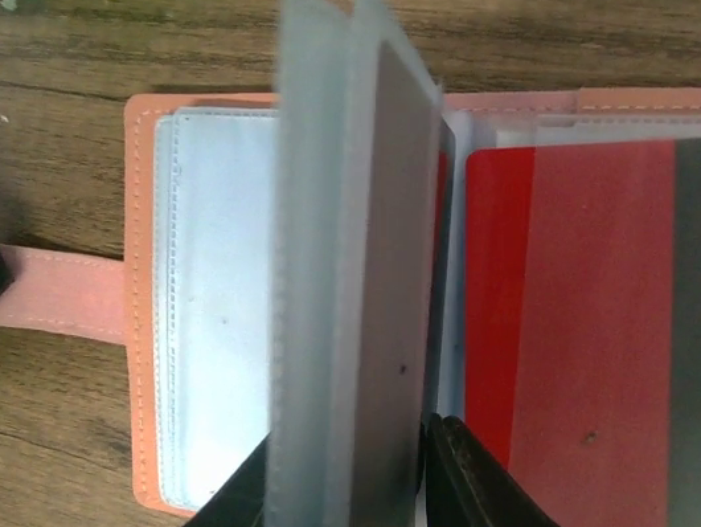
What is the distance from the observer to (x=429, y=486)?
8.8 cm

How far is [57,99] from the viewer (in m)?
0.137

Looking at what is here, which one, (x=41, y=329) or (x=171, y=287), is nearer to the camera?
(x=171, y=287)

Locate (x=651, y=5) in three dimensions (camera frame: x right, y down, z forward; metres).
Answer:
(0.059, -0.050, 0.098)

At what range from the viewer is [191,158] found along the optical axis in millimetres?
116

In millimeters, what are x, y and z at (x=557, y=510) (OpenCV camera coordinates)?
(39, 46, 95)

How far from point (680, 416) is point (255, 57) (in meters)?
0.114

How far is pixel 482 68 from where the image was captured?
107mm

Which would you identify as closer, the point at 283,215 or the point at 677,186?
the point at 677,186

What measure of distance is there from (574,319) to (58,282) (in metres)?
0.128

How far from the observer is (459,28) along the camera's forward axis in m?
0.108

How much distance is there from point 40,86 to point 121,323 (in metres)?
0.067

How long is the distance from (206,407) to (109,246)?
0.050 metres

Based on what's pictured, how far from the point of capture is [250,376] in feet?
0.385

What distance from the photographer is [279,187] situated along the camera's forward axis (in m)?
0.110

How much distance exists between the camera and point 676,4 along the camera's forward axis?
0.317ft

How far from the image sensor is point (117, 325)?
0.444ft

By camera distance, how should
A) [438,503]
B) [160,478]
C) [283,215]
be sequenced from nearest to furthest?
[438,503] → [283,215] → [160,478]

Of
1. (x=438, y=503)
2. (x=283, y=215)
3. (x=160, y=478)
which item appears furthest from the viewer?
(x=160, y=478)

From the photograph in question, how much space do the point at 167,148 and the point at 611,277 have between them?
9.7 centimetres

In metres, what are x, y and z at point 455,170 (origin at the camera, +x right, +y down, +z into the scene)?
(0.021, -0.019, 0.103)

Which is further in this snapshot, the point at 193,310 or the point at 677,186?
the point at 193,310

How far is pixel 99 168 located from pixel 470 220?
9.7 cm
